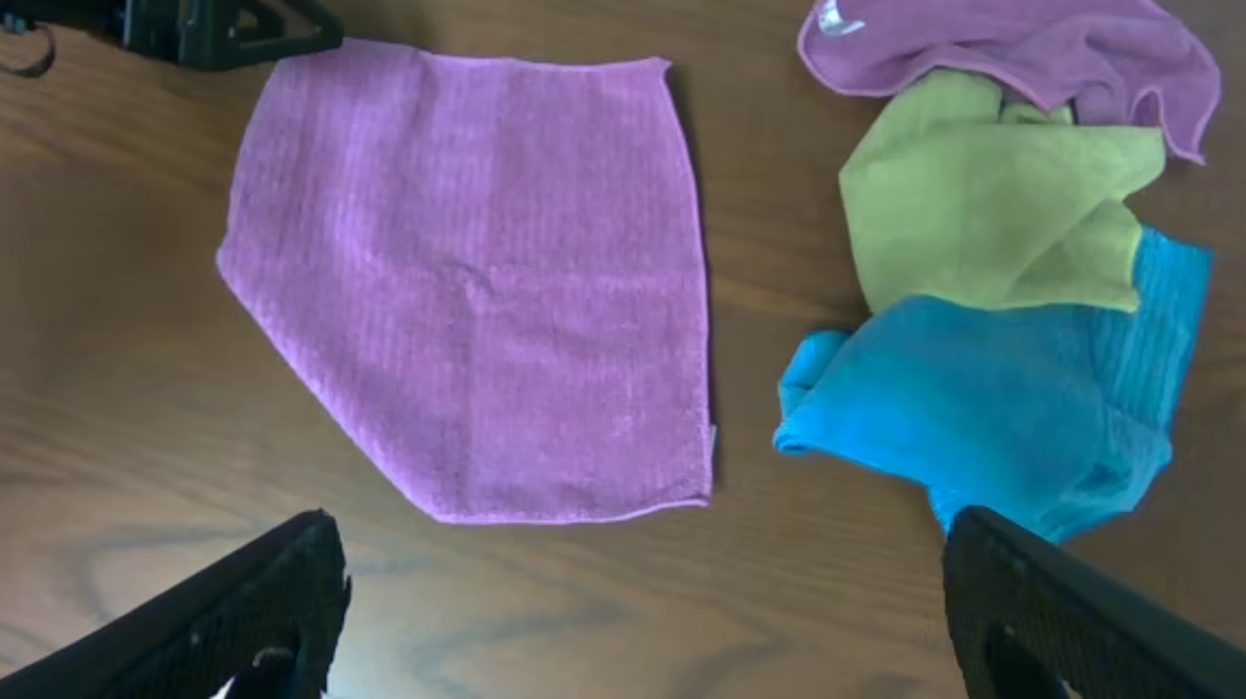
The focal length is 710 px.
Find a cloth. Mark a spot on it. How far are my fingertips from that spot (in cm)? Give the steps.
Where the fingertips would meet: pixel (632, 563), depth ≈ 9.5 cm
Cloth: pixel (462, 249), depth ≈ 43.5 cm
Forward = object depth - fingertip depth = 43.5 - 9.5 = 34.0 cm
Right of the fingertips ≈ -10.5 cm
Down from the fingertips ≈ -6.8 cm
Straight-line distance = sqrt(forward^2 + right^2 + down^2) = sqrt(34.0^2 + (-10.5)^2 + (-6.8)^2) = 36.2 cm
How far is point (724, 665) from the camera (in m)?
0.371
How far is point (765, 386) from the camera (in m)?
0.418
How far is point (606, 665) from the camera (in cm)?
36.8
